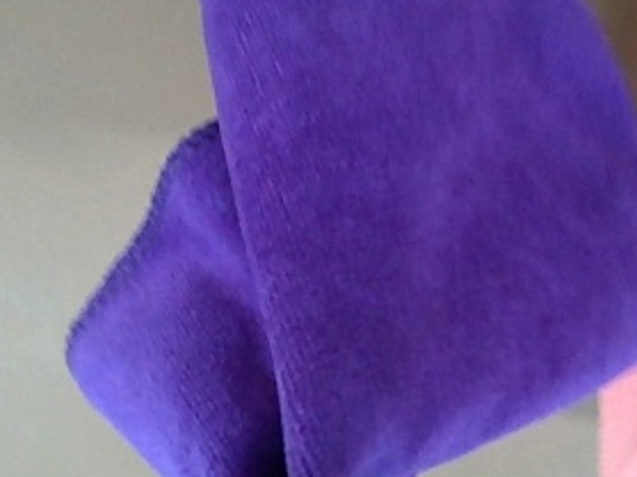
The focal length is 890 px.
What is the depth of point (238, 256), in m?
0.178
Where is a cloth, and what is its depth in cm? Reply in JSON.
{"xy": [416, 240], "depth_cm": 17.7}
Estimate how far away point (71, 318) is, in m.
0.456
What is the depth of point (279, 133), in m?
0.173
